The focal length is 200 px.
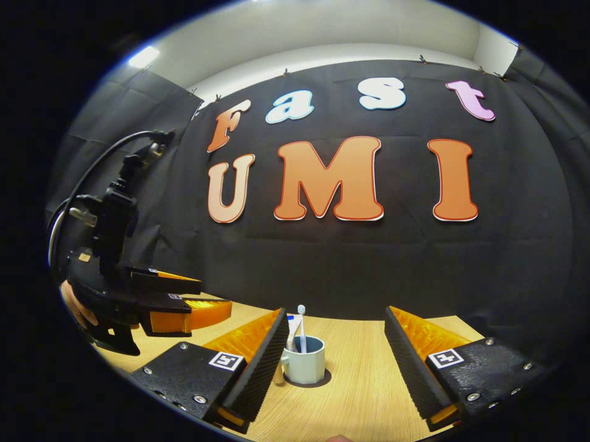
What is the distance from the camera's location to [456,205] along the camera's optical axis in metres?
0.416

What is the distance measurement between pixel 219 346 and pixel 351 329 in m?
0.555

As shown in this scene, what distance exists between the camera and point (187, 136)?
942 mm

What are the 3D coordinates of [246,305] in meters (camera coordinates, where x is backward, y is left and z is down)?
(-0.748, 0.220, 0.397)

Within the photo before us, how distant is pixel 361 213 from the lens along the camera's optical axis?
541 mm

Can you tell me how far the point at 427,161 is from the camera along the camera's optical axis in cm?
46.0

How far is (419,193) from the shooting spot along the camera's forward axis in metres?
0.468

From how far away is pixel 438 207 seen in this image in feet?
1.446

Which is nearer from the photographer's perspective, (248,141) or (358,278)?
(358,278)

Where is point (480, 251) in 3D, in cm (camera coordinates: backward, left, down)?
(-37.6, -53.7, 10.1)

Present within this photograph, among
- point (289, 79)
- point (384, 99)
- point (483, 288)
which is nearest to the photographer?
point (483, 288)

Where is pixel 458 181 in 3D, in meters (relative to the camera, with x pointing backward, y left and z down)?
(-0.413, -0.466, -0.139)

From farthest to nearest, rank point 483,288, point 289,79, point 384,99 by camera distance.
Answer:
point 289,79
point 384,99
point 483,288

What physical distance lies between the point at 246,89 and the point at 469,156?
111.1 centimetres

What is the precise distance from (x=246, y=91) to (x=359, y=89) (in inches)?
24.49

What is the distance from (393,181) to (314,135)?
0.326m

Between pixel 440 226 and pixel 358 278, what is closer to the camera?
pixel 440 226

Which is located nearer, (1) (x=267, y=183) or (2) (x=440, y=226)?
(2) (x=440, y=226)

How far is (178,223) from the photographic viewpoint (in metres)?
0.903

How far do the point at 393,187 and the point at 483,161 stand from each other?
34.7 centimetres

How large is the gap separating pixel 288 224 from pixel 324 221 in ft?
0.412

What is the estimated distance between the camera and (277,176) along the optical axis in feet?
2.219

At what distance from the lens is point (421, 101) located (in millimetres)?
468
